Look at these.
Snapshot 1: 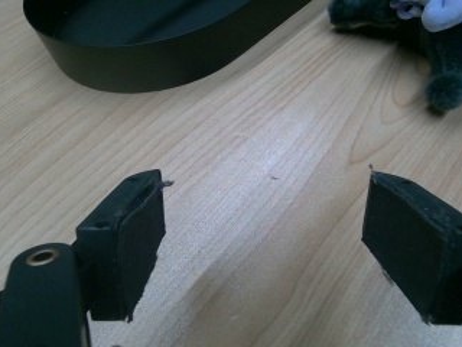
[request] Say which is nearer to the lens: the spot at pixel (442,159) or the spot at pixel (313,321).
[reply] the spot at pixel (313,321)
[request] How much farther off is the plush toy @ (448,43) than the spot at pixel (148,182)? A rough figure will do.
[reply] ~6 cm
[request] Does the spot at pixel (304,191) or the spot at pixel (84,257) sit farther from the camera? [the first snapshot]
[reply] the spot at pixel (304,191)
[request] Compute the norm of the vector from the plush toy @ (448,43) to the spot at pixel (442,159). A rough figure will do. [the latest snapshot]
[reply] ~6 cm
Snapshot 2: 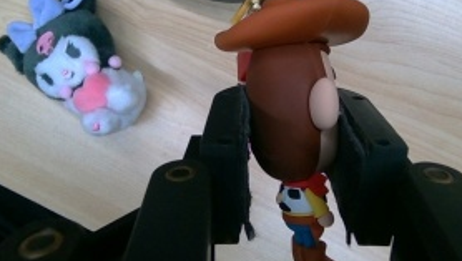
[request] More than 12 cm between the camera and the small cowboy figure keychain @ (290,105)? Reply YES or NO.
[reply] NO
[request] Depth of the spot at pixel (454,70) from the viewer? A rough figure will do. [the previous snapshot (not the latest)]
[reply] ~14 cm
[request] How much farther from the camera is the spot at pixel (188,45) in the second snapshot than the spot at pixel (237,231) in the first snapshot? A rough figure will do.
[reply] 17 cm
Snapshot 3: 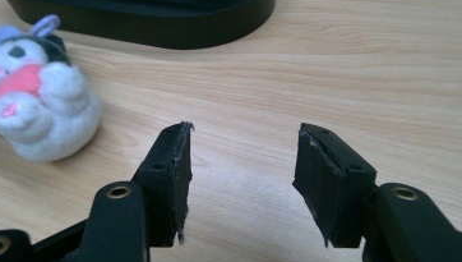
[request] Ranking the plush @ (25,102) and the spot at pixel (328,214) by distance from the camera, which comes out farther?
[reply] the plush @ (25,102)
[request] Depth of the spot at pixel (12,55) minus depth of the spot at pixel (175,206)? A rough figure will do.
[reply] ~9 cm
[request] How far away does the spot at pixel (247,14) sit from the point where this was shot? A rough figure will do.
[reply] ~22 cm
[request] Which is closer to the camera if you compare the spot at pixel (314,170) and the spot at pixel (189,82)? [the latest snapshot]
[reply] the spot at pixel (314,170)
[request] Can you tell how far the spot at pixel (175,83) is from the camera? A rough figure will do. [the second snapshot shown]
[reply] ~31 cm
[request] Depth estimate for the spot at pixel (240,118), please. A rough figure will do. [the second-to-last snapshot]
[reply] ~9 cm
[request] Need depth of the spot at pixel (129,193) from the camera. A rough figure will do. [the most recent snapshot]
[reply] ~7 cm
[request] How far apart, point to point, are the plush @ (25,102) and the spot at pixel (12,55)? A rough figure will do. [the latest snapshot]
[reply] ~5 cm
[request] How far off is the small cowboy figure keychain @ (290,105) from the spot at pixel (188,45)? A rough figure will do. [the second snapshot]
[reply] ~23 cm
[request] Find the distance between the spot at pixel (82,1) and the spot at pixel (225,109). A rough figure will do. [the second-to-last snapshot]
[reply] ~23 cm
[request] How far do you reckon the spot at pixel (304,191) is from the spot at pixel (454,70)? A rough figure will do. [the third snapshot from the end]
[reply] ~9 cm
